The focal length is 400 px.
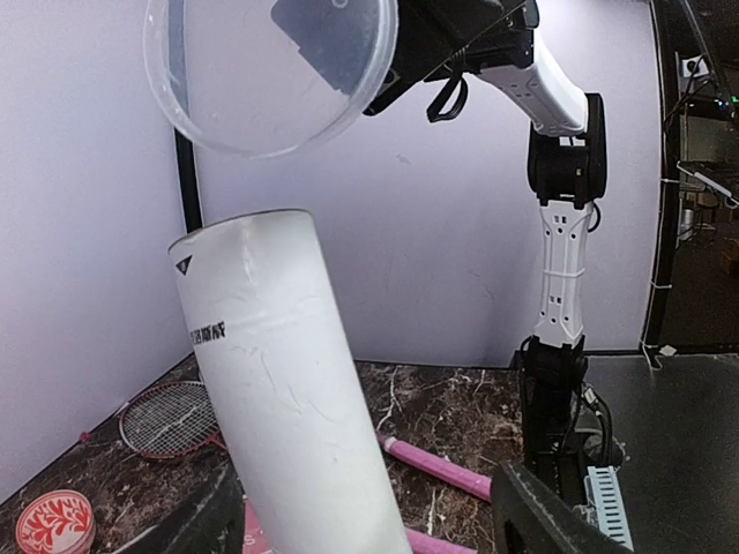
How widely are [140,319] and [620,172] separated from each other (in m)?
1.00

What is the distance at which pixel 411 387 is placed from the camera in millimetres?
687

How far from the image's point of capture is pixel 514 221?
0.69m

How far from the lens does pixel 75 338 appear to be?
58.8cm

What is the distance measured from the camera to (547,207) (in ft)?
1.42

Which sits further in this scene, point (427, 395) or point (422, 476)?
point (427, 395)

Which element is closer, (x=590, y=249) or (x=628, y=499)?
(x=628, y=499)

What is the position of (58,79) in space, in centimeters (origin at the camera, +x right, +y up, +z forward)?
(-53.4, 35.3, 49.7)

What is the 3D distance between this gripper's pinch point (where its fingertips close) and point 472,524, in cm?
39.7

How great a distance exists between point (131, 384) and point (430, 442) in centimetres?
60.6

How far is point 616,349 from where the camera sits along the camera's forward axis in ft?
2.32

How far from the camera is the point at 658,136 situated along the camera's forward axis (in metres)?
0.56

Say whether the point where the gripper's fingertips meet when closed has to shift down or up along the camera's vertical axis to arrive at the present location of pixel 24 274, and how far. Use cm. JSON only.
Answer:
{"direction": "up", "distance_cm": 6.1}

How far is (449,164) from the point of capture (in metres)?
0.70

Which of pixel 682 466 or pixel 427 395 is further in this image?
pixel 427 395

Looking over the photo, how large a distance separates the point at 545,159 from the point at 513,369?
1.402 ft

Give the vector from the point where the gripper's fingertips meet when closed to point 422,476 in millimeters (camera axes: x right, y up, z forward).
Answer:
(80, -208, 386)

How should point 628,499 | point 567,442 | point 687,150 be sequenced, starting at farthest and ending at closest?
point 687,150
point 567,442
point 628,499

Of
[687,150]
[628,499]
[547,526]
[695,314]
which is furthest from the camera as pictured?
[695,314]

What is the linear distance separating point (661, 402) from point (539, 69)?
23.10 inches

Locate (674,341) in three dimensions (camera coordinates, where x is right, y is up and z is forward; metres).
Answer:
(0.665, -0.132, 0.646)

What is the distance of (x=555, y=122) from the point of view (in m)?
0.36

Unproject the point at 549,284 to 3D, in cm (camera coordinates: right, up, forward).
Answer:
(23.9, -0.7, 46.3)

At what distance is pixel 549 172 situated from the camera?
42.0 centimetres

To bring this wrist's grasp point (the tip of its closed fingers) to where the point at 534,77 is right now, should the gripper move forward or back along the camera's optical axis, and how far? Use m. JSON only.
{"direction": "forward", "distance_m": 0.185}

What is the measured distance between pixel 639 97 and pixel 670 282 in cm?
35.8

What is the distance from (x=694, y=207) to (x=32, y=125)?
46.85 inches
